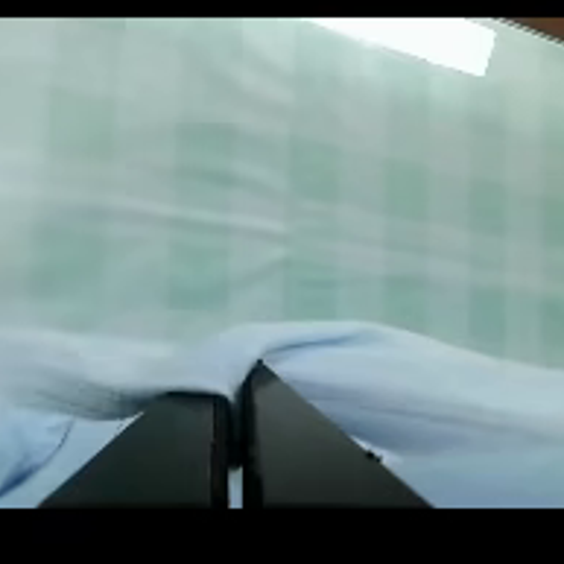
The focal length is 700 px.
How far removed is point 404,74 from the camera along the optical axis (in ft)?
1.673

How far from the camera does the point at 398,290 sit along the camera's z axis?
0.492 m

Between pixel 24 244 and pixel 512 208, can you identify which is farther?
pixel 512 208

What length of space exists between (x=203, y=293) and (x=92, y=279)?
6.8 cm

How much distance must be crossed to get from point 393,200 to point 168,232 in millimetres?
172

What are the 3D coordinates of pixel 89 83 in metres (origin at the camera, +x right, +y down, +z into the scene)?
(-0.110, -0.114, 0.395)

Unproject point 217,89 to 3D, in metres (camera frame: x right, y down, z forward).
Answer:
(-0.040, -0.121, 0.436)

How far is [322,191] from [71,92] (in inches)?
6.80

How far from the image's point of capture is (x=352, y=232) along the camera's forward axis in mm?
477

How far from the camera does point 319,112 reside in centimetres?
47.2

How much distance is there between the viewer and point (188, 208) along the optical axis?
0.419 meters

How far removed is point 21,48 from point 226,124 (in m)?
0.127

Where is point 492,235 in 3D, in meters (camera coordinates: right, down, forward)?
(0.160, -0.036, 0.542)

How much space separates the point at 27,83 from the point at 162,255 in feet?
0.395

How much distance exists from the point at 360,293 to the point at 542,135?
8.91 inches

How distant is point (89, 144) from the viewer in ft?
1.288

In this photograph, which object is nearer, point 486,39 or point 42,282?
point 42,282

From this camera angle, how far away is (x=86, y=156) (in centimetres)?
39.2

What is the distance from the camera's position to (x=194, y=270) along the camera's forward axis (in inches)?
16.40

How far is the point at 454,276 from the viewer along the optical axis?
519 mm
